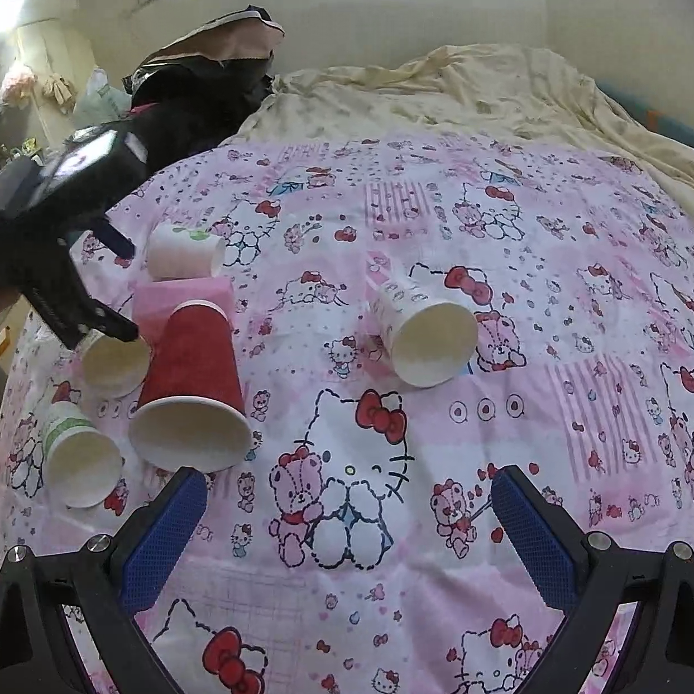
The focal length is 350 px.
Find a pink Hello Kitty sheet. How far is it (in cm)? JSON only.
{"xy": [475, 502], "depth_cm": 20.5}
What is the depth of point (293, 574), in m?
0.190
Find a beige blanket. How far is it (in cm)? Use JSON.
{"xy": [475, 95], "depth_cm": 78.9}
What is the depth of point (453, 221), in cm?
37.2
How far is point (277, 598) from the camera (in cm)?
18.0
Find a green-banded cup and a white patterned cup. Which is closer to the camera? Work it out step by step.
Green-banded cup: at (76, 451), depth: about 19.6 cm
White patterned cup: at (427, 340), depth: about 23.2 cm
Depths: 19.6 < 23.2
Answer: green-banded cup
